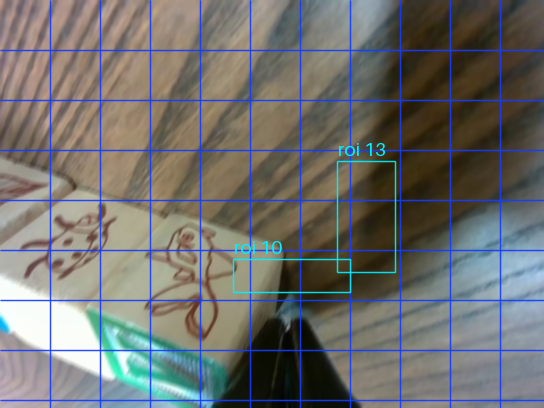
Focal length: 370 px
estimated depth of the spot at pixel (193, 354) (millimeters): 66
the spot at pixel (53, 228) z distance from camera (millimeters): 89
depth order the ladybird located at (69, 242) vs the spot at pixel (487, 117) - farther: ladybird located at (69, 242)
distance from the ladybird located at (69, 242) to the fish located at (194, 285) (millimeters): 33
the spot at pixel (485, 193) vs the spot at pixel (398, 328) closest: spot at pixel (485, 193)
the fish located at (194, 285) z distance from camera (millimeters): 77
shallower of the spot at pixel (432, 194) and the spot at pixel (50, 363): spot at pixel (432, 194)
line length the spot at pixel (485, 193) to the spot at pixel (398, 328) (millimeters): 43
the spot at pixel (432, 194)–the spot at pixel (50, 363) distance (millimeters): 229
